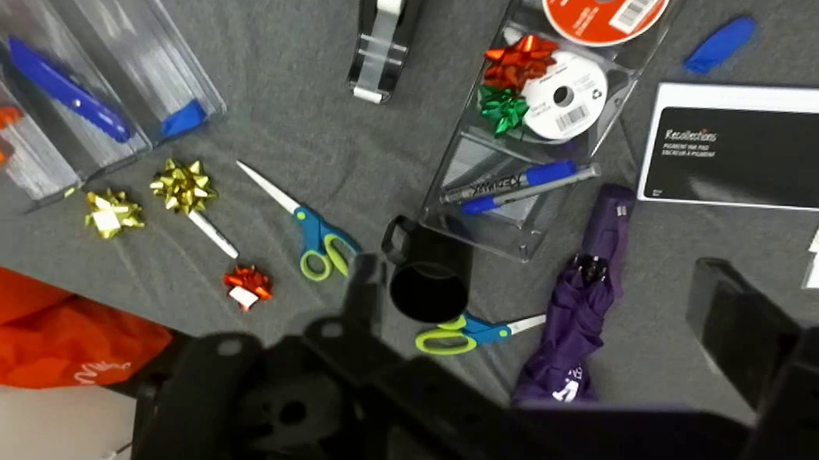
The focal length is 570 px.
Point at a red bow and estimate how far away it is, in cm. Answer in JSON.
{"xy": [521, 61], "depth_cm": 50.0}
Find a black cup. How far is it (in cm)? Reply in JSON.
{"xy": [431, 256], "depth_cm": 57.1}
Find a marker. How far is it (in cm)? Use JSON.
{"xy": [473, 207], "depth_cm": 61.7}
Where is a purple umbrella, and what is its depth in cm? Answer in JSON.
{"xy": [587, 291], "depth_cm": 64.3}
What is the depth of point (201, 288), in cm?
76.9
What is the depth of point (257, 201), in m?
0.68
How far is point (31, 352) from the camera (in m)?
1.51
